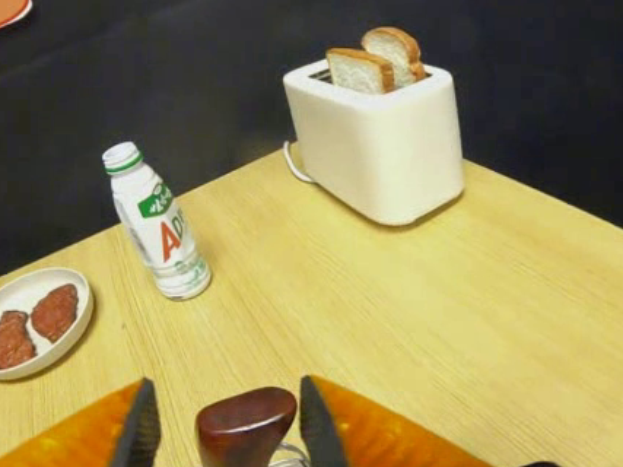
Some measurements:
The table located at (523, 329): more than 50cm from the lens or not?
no

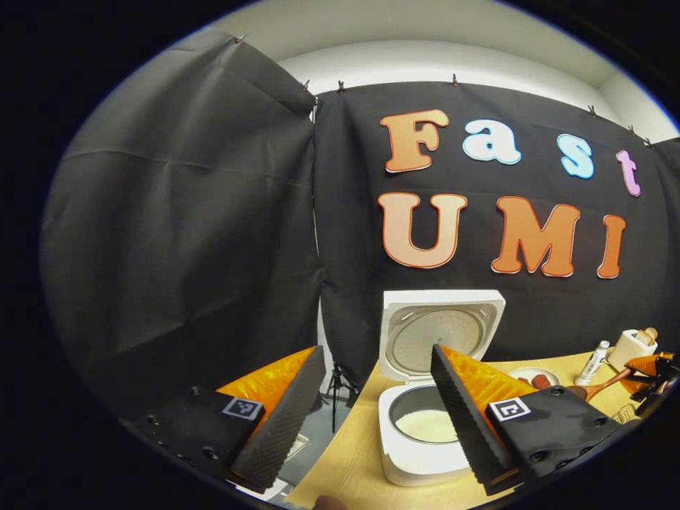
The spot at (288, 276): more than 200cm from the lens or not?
no

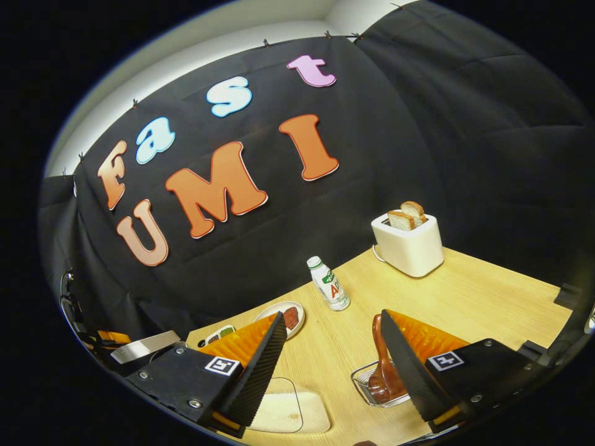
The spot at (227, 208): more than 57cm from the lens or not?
yes

